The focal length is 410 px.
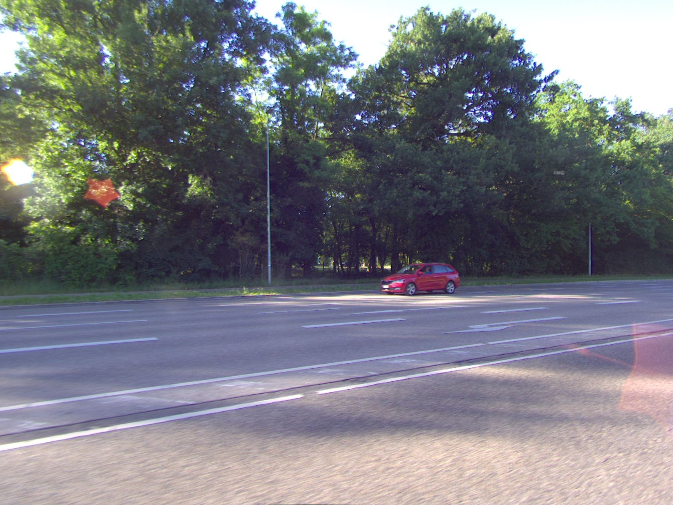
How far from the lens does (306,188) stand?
29.1 metres

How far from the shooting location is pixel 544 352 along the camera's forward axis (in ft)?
22.5

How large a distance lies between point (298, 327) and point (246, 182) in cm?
2299

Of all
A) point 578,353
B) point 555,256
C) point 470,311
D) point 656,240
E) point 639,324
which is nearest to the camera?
point 578,353

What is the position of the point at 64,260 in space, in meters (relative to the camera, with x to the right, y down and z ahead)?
(-13.35, 0.39, 19.54)

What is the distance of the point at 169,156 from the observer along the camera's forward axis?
18677 millimetres

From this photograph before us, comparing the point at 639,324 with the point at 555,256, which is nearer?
the point at 639,324

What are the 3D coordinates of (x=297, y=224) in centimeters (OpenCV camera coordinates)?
(-266, -182, 2792)

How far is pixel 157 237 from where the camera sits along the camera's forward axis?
21690 millimetres

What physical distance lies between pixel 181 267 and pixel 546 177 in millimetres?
20897

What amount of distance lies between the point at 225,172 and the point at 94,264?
8.12 meters

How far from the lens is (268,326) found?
883cm

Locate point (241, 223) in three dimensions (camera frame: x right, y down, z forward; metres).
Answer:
(-6.37, -1.86, 27.42)

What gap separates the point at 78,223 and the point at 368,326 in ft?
73.2

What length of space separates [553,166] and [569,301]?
12554 mm

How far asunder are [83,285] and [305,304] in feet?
41.1

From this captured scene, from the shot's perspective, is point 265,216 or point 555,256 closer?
point 265,216

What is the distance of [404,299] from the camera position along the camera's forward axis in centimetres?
1564

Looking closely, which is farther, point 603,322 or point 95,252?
point 95,252

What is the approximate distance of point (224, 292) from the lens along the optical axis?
61.0ft

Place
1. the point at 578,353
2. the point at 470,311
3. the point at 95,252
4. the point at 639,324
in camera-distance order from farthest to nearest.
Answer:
the point at 95,252 → the point at 470,311 → the point at 639,324 → the point at 578,353

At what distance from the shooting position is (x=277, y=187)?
2769cm

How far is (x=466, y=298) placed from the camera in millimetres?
16404
